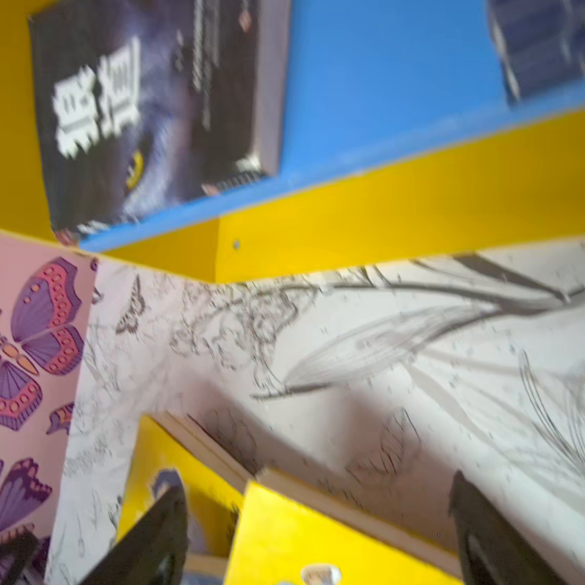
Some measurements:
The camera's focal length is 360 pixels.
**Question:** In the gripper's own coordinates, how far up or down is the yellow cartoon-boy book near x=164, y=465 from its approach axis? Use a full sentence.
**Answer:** The up/down move of the end effector in its own frame that lines it up with the yellow cartoon-boy book near x=164, y=465 is 18.0 centimeters down.

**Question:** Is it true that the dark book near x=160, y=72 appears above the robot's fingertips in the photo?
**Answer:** Yes.

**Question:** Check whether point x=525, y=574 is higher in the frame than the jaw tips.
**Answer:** No.

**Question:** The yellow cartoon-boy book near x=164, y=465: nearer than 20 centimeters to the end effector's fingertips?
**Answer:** No.

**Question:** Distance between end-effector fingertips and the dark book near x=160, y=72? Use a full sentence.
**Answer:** The gap between the jaw tips and the dark book near x=160, y=72 is about 21.4 centimeters.

